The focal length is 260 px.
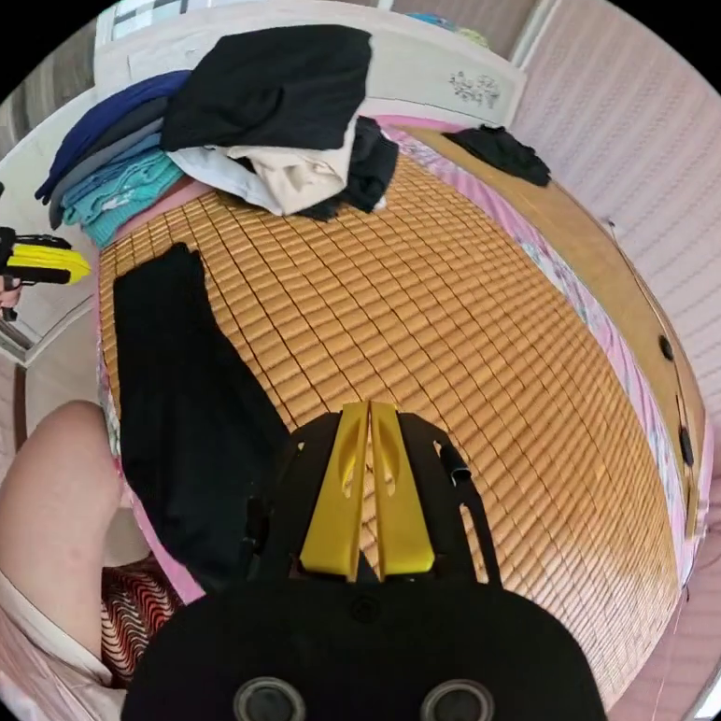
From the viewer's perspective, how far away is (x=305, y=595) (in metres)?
0.04

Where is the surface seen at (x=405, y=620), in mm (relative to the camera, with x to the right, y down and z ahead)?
(9, 50, 34)

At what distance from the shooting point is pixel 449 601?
1.43 inches

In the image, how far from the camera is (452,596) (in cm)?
3.7

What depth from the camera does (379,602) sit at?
38mm

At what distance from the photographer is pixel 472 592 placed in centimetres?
3.8

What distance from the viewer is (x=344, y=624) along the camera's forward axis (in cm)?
3.3

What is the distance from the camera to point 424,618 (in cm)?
3.4

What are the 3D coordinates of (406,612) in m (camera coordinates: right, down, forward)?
(0.009, 0.049, 0.035)

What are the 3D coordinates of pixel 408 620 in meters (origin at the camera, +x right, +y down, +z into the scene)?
(0.009, 0.050, 0.034)

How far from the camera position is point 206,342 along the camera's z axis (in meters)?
0.29

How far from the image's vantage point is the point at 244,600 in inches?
1.43
